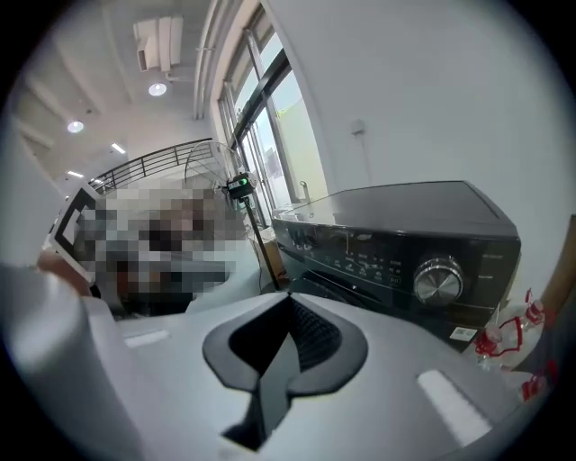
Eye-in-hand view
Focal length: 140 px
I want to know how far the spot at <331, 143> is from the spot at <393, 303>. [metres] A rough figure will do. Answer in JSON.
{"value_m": 1.07}
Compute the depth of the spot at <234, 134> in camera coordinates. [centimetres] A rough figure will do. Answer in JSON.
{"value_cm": 288}
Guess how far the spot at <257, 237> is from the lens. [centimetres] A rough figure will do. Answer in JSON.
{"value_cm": 108}
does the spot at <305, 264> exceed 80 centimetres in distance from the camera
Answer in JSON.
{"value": false}
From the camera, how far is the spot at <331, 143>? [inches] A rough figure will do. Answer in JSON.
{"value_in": 36}
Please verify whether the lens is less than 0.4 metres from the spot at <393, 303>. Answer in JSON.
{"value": true}
